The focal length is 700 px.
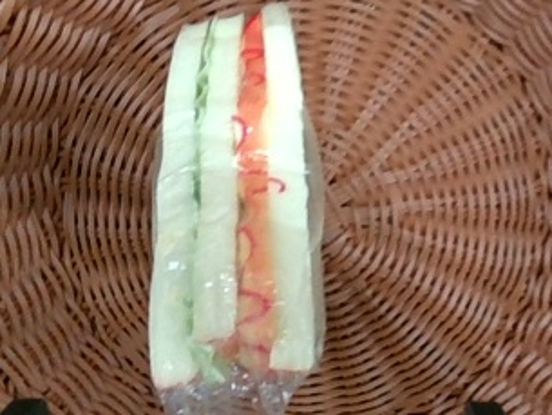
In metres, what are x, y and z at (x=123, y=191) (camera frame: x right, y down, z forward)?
(-0.066, -0.007, 0.311)

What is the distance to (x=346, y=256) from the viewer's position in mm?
311

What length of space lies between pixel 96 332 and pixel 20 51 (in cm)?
12.9

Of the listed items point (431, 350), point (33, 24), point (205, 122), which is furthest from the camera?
point (431, 350)

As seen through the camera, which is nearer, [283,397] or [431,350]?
[283,397]

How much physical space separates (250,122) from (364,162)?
7.4 centimetres

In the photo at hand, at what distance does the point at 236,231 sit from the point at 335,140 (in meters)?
0.095

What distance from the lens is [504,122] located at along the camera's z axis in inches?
11.75

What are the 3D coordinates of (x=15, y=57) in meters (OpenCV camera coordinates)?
(-0.100, -0.058, 0.274)

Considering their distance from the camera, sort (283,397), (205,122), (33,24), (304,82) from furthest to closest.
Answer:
(304,82), (33,24), (205,122), (283,397)

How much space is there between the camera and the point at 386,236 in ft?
1.013

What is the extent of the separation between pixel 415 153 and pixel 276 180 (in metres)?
0.090

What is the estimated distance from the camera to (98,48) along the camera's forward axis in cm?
30.0

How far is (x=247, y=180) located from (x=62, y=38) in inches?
4.28

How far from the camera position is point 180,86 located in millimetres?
264

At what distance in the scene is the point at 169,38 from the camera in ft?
0.983

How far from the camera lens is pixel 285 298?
0.691ft

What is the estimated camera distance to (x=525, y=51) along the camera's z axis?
0.941 ft

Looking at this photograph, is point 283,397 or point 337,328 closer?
point 283,397

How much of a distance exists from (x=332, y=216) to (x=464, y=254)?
0.061m

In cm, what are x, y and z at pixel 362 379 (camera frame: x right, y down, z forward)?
(4.0, 7.8, 32.1)

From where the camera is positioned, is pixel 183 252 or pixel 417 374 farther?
pixel 417 374

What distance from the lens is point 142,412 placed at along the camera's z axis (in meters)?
0.322
